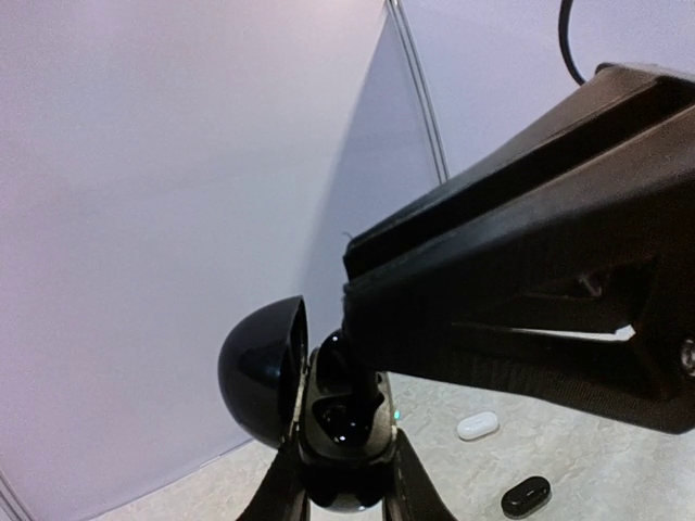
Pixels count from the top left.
Operator: Depth estimate for the black charging case located at (x=342, y=461), please. I need it in cm. Round it.
Robot: about 7 centimetres
Operator: Which has more distance from the camera: the glossy black earbud located at (x=345, y=375) or the spot at pixel (x=127, y=188)?
Robot: the spot at pixel (x=127, y=188)
Operator: How far is the glossy black earbud located at (x=345, y=375) located from the lid located at (x=262, y=384)? I need it in cm. Round it.
Robot: about 2 centimetres
Operator: Which is closer to where the photo was taken from, the lid located at (x=262, y=384) or the spot at pixel (x=291, y=50)?
Robot: the lid located at (x=262, y=384)
Operator: The spot at pixel (x=495, y=15) — depth? I need it in cm. Round it.
Robot: about 71 centimetres
Operator: The spot at pixel (x=470, y=187) or the spot at pixel (x=542, y=87): which one is nearer the camera?
Robot: the spot at pixel (x=470, y=187)
